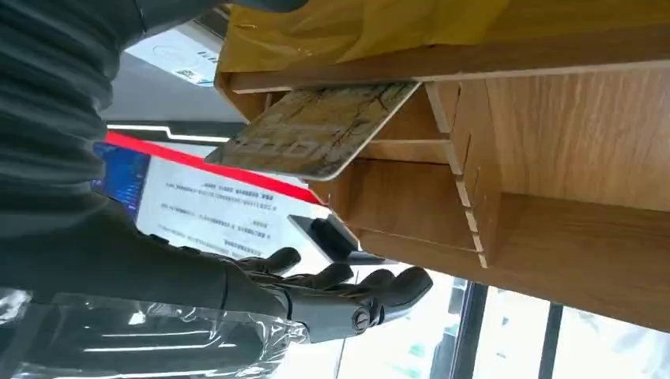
Question: Given the point at (x=265, y=200) and the point at (x=646, y=126), return the one farther from the camera.
Answer: The point at (x=265, y=200) is farther.

Question: I'm checking: the point at (x=562, y=148) further than 20 centimetres from the camera?
Answer: No.

Question: If I'm looking through this camera, how far away is the point at (x=169, y=201)? Answer in cm.
Answer: Depth: 449.8 centimetres.

Question: Report the depth value at the point at (x=580, y=114). Answer in cm.
Answer: Depth: 14.3 centimetres.

Question: Is it more than 8 centimetres from the camera to the point at (x=314, y=120)?
Answer: Yes.

Question: Depth of the point at (x=391, y=67) from the viewer? Answer in cm.
Answer: The depth is 10.9 centimetres.

Question: Please estimate how far the point at (x=265, y=200) lies from the point at (x=646, y=126). Answer in cm.
Answer: They're about 354.9 centimetres apart.

